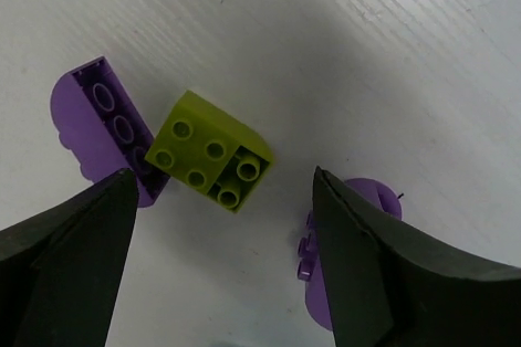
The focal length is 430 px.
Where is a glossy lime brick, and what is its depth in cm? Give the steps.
Location: (204, 146)
Edge pixels: (165, 123), (259, 182)
Size in the image = √((259 − 165)² + (182 − 123)²) = 111 px
Physical size ≈ 4.6 cm
Distance from the camera = focal length × physical size ÷ size in the image = 430 × 4.6 ÷ 111 = 17.8 cm
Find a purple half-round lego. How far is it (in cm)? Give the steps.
Location: (101, 126)
Edge pixels: (66, 73), (148, 206)
Size in the image = √((148 − 66)² + (206 − 73)²) = 156 px
Physical size ≈ 6.3 cm
Distance from the camera = focal length × physical size ÷ size in the image = 430 × 6.3 ÷ 156 = 17.4 cm
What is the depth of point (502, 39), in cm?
17.0
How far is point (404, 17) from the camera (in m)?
0.17
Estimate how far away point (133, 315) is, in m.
0.25
